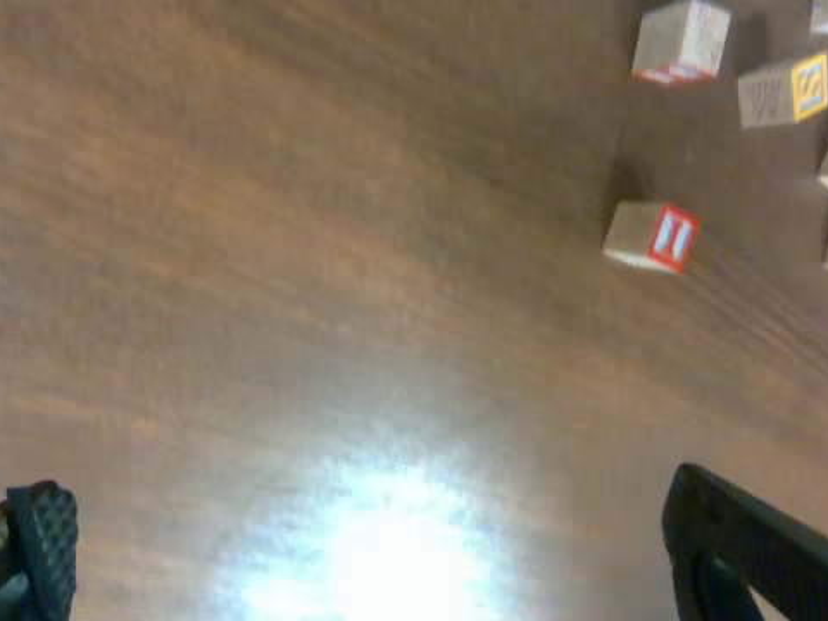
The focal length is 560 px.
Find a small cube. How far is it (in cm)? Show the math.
Location: (787, 87)
Endpoints: (778, 63), (792, 123)
Size in pixels = sqrt((792 - 778)^2 + (123 - 63)^2) = 62 px
Real size ≈ 3.5 cm
Distance from the camera = focal length * real size / size in pixels = 560 * 3.5 / 62 = 31.6 cm
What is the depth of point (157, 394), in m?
0.243
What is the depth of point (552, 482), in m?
0.344
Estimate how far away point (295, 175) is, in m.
0.246
